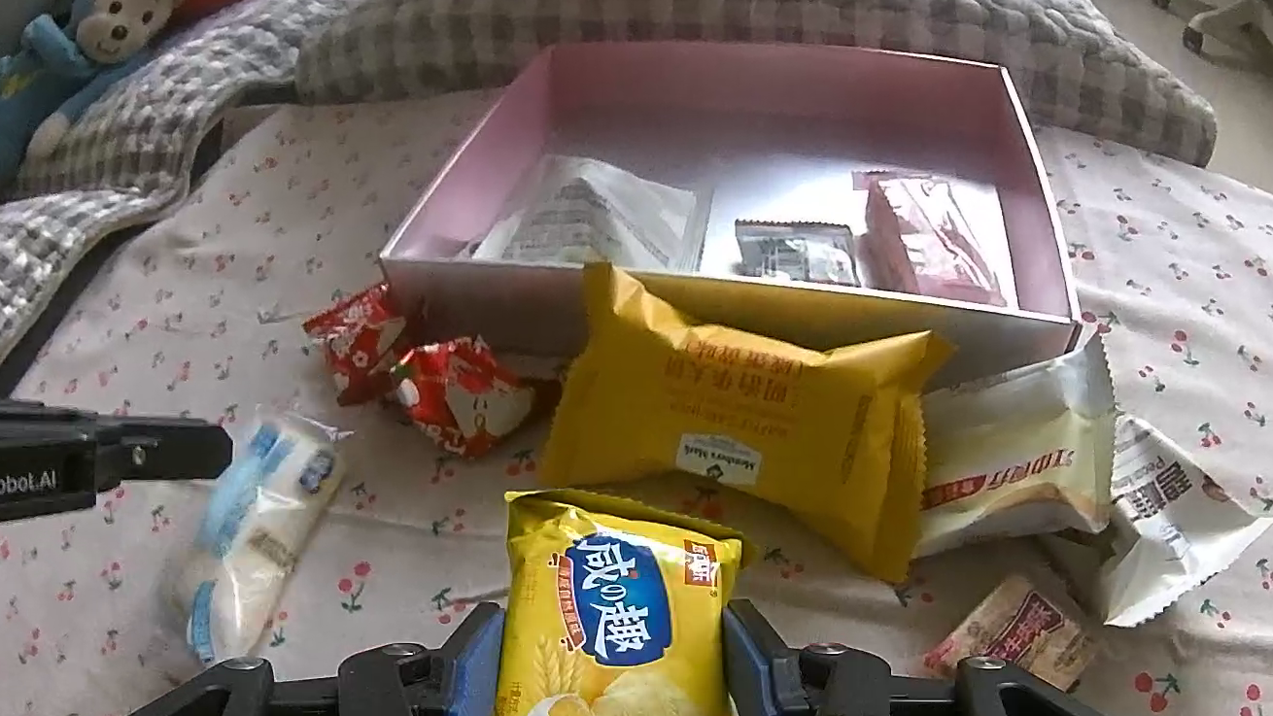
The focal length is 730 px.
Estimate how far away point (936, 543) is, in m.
0.197
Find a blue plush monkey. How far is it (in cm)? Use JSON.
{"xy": [80, 65], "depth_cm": 48.7}
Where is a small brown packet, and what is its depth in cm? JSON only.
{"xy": [1017, 633], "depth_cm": 16.8}
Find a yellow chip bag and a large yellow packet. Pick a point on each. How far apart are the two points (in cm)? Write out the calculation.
Yellow chip bag: pixel (619, 648), depth ~ 13.0 cm
Large yellow packet: pixel (740, 415), depth ~ 20.0 cm
Gap across the image ~ 5.7 cm
Depth gap = 20.0 - 13.0 = 7.0 cm
Total distance = sqrt(gap across the image**2 + depth gap**2) = sqrt(5.7**2 + 7.0**2) = 9.0 cm
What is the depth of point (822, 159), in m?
0.334
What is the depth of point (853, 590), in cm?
20.5
